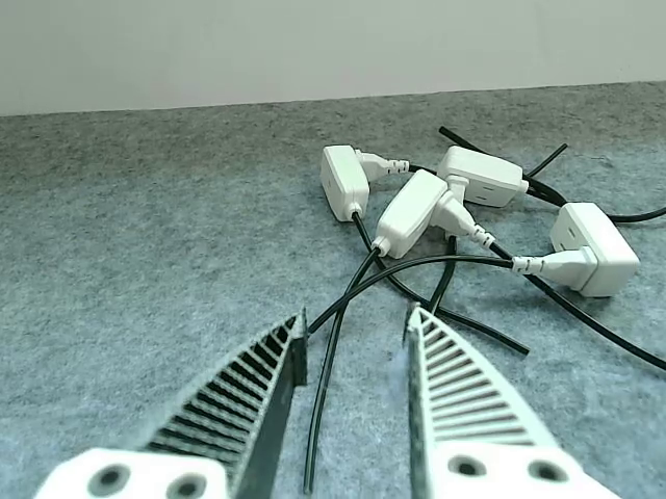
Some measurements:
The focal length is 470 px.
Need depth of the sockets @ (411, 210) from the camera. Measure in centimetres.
approx. 28.1 centimetres
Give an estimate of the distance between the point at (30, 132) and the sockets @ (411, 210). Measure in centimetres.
approx. 40.7 centimetres
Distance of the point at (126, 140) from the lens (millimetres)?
approx. 441 millimetres
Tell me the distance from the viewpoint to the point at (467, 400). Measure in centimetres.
approx. 9.3 centimetres
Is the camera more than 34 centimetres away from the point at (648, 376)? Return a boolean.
false
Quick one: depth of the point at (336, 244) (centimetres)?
approx. 31.1 centimetres
